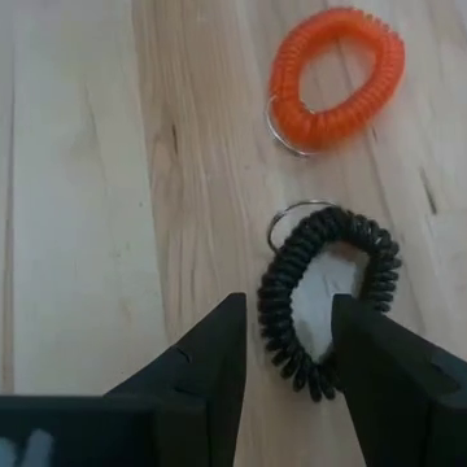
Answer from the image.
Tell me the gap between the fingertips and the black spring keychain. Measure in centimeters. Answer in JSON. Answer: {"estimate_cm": 3.3}
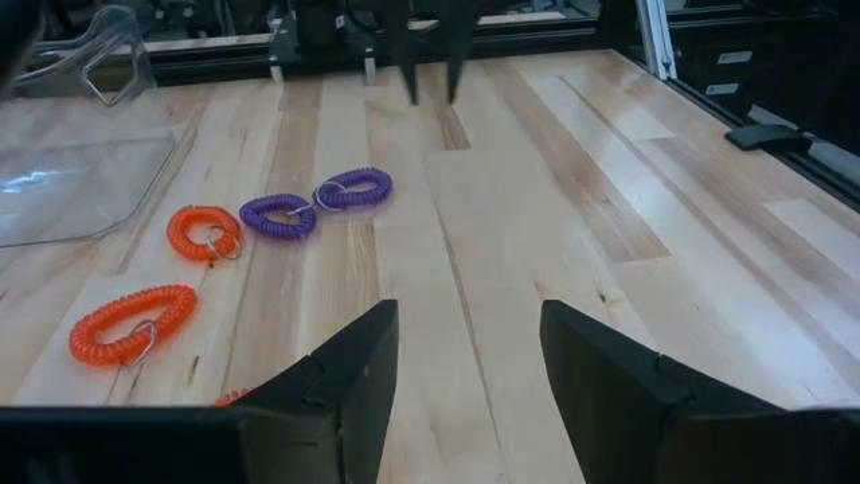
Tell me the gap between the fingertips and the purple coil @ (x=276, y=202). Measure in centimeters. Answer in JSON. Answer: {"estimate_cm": 24.2}
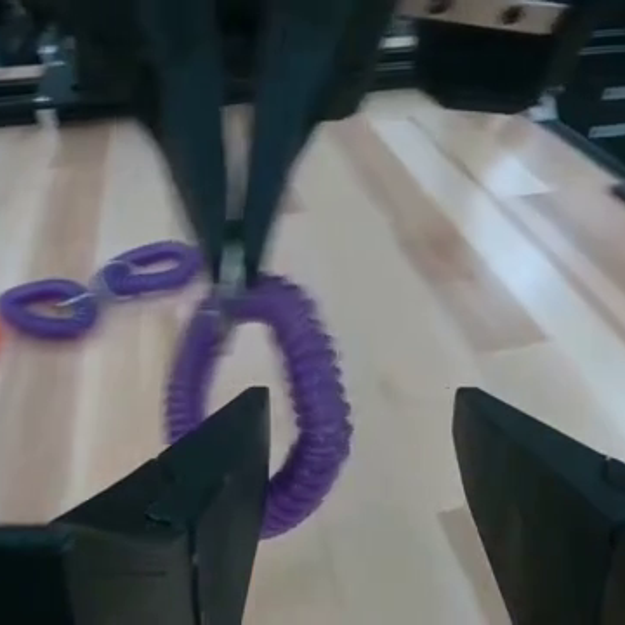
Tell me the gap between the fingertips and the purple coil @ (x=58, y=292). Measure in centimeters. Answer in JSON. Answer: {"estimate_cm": 24.8}
